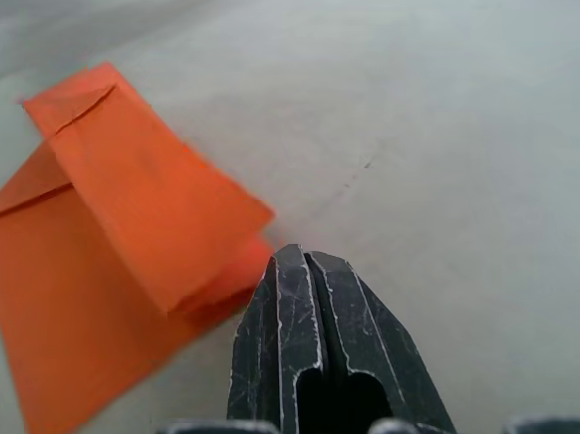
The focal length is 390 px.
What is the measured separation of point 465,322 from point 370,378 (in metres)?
0.047

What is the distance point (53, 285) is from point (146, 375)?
0.135 feet

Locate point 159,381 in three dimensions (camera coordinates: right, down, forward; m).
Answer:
(-0.032, 0.040, 0.093)

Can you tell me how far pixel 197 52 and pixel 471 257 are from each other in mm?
141

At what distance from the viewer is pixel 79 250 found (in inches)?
4.62

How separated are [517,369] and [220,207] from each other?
0.082 metres

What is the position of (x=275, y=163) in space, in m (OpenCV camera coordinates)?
(-0.005, -0.018, 0.129)

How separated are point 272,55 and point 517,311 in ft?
0.431

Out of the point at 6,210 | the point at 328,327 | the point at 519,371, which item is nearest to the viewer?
the point at 328,327

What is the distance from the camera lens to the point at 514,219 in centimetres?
11.0

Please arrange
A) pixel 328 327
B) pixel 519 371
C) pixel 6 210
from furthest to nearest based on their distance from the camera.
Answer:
pixel 6 210 > pixel 519 371 > pixel 328 327

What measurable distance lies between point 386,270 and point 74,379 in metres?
0.083

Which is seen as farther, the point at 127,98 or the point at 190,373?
the point at 127,98

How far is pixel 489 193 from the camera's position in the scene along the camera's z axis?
116mm

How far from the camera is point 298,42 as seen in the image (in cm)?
16.9

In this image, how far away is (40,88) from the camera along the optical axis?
0.547 ft

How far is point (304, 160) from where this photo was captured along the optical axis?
130mm

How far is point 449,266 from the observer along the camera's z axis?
104 mm

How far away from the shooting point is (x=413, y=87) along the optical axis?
0.479 ft

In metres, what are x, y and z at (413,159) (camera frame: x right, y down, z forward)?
(0.040, -0.019, 0.127)

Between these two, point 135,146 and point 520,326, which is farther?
point 135,146

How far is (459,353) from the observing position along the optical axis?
3.53 inches

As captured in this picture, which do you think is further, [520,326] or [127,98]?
[127,98]
